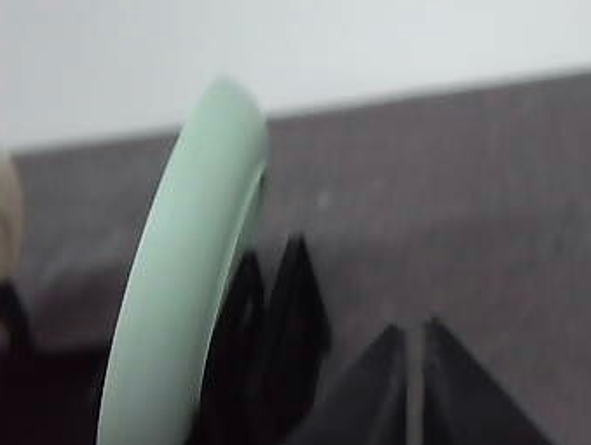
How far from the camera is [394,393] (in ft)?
0.34

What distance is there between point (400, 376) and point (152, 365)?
214mm

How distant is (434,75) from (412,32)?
50 millimetres

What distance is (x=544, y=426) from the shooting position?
388 millimetres

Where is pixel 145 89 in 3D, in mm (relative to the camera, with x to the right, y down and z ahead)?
(-150, -135, 823)

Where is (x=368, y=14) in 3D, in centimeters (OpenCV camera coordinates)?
(6.8, -19.8, 73.9)

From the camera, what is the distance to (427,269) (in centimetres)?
51.9

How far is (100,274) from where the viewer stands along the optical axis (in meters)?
0.62

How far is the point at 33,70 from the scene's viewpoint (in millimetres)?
832

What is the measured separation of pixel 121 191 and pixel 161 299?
0.44m

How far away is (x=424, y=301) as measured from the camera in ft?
1.62

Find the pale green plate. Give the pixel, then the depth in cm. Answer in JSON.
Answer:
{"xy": [180, 287], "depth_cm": 30.8}

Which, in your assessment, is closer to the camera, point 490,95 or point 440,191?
point 440,191

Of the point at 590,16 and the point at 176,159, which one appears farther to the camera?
the point at 590,16

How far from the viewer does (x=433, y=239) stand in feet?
1.79

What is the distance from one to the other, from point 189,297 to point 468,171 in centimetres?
35.7

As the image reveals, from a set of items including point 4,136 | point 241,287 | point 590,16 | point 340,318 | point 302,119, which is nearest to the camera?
point 241,287

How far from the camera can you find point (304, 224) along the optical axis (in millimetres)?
607
